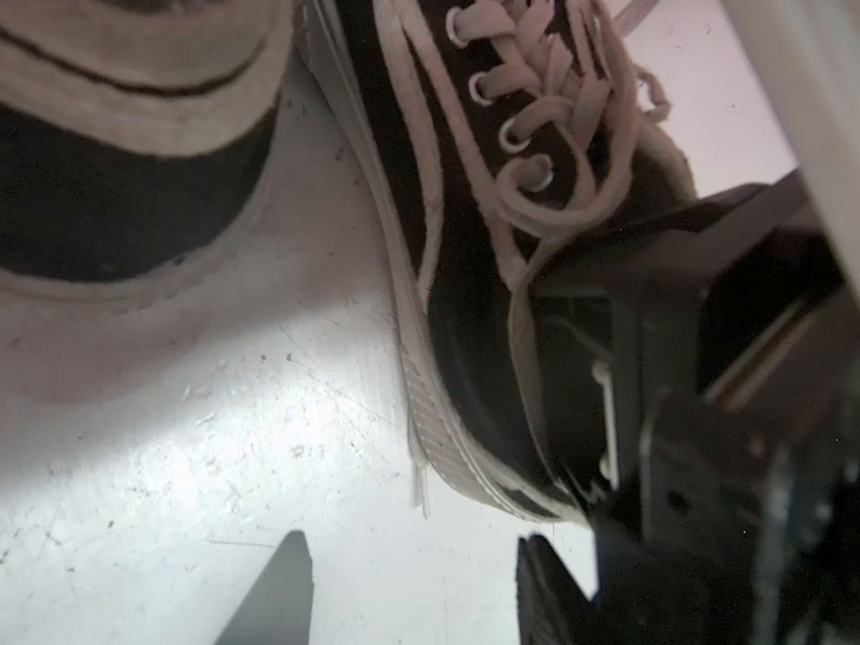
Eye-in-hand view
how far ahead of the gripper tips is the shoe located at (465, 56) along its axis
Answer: approximately 71mm
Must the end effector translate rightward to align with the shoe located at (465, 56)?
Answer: yes
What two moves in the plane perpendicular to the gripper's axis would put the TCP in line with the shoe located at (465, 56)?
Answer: 14mm right, then 76mm up
